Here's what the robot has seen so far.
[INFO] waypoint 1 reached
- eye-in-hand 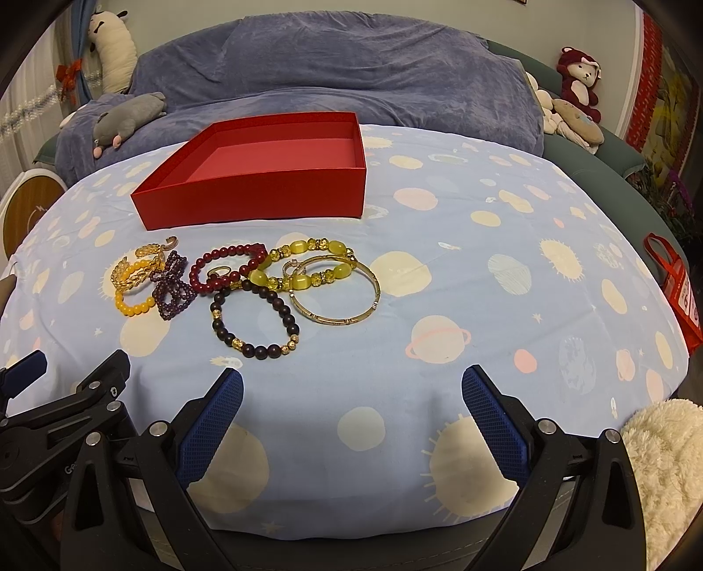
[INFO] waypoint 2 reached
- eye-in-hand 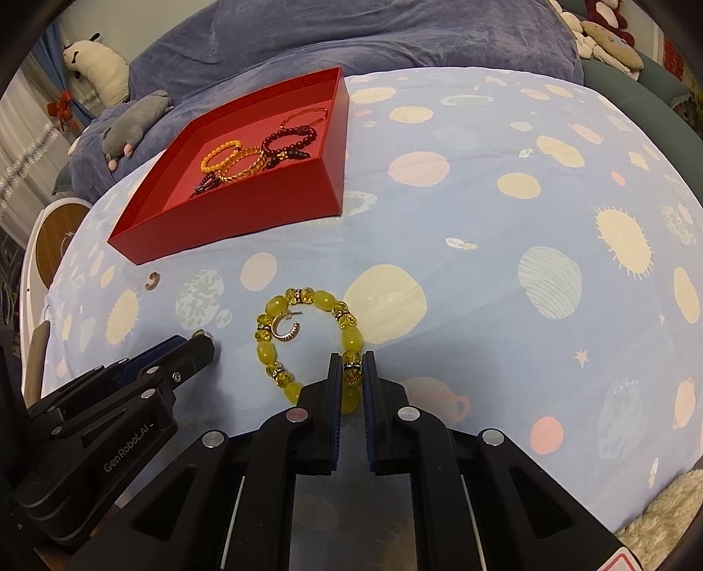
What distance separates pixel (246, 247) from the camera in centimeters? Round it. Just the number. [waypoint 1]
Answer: 21
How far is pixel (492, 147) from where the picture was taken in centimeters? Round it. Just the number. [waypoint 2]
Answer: 19
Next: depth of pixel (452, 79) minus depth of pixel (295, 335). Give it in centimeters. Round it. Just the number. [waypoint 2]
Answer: 13
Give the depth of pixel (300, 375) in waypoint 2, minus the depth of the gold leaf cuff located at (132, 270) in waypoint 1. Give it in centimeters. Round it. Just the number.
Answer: -5
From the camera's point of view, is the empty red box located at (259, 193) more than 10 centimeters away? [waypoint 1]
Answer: yep
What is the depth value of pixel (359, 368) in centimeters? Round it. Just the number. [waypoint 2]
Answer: 13
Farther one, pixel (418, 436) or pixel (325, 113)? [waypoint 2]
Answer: pixel (325, 113)
